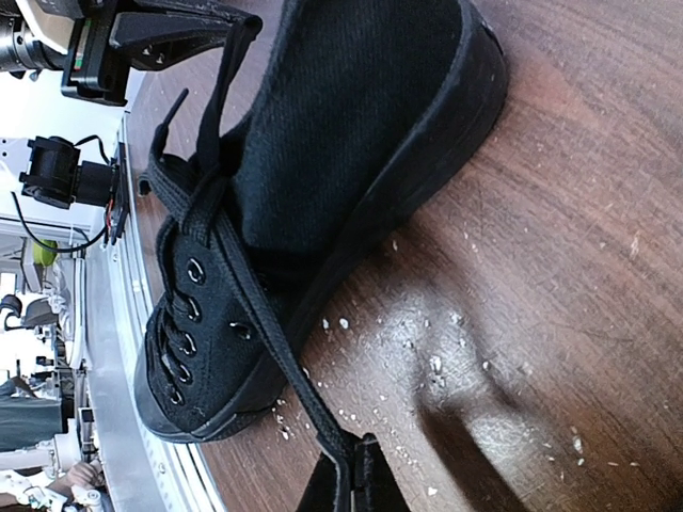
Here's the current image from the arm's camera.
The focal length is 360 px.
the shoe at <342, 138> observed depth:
83 mm
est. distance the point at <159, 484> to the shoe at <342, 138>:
354 mm
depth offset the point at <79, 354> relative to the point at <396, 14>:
536 mm
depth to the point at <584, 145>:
80 mm
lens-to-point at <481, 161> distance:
102 mm
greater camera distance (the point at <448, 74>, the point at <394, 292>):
The point at <394, 292>
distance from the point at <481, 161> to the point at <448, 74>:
32 mm
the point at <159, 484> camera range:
264 mm
